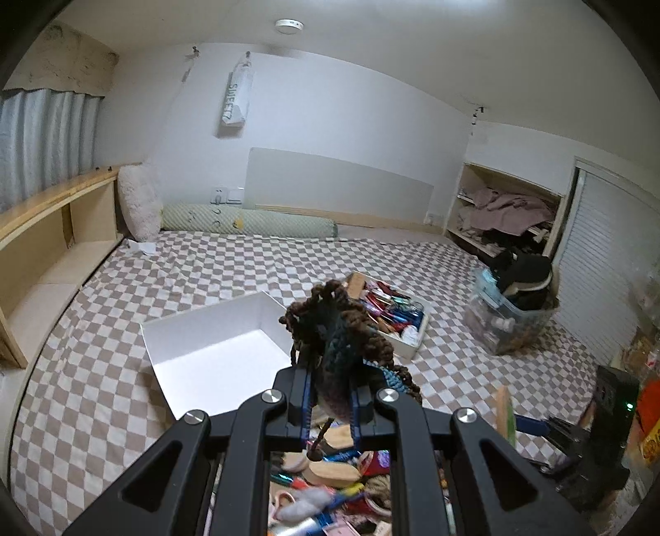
**Question:** Find out if pixel (393, 186) is farther than 0.9 m from the camera
Return a boolean.
**Answer:** True

**Question:** Give me the direct distance from pixel (345, 98) to pixel (420, 302).
**Answer:** 1.06 m

**Question:** Pixel (325, 197) is how far from the camera?
**Answer:** 1.33 m

**Question:** Determine the additional camera distance of pixel (345, 98) over pixel (420, 302).
**Answer:** 0.23 m

